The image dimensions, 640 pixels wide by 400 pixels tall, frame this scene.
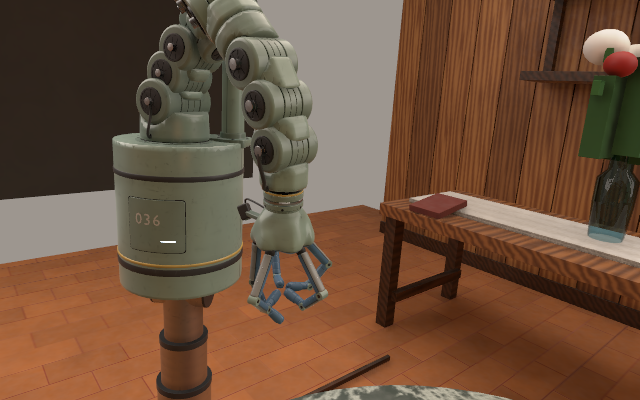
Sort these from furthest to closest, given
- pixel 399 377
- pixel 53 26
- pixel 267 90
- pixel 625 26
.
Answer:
pixel 53 26
pixel 625 26
pixel 399 377
pixel 267 90

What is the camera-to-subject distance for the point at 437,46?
3873 millimetres

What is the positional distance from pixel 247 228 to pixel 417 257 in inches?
66.95

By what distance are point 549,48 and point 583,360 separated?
6.783 feet

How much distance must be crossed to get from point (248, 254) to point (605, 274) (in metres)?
2.695

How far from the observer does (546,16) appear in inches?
124.40

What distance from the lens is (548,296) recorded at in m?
3.333

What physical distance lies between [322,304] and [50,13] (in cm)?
443.8

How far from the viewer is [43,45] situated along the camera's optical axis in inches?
191.38

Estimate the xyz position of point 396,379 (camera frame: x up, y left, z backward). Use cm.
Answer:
(-91.3, -38.9, -225.2)

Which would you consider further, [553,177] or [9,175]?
[9,175]

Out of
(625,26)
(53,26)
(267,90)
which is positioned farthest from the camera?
(53,26)

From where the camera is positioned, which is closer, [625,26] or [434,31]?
[625,26]

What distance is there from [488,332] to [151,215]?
244.5 centimetres

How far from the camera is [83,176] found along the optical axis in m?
5.412

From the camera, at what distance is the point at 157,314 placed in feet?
8.962

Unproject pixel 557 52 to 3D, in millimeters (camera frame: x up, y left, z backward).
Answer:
(1038, -1671, -3116)

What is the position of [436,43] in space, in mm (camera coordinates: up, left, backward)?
(1370, -1020, -3877)

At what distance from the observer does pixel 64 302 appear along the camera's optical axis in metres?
2.806

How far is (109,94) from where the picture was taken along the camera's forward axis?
5392 mm

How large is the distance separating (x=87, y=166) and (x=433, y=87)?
4.168 meters

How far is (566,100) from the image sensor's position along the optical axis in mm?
3119
